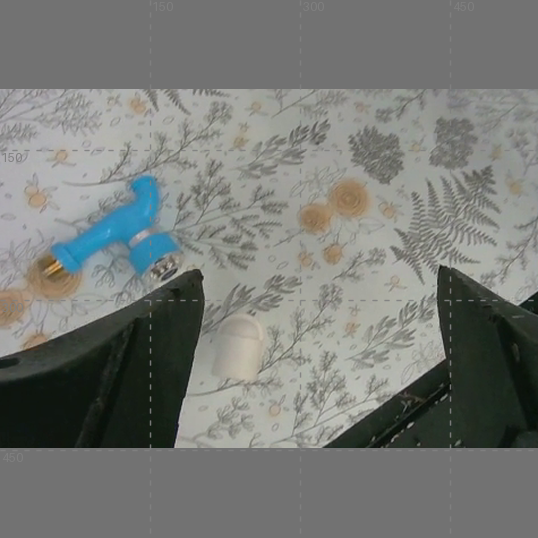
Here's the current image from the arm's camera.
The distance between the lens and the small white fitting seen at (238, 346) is 322 mm.
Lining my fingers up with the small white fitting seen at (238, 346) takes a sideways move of 62 mm to the left.
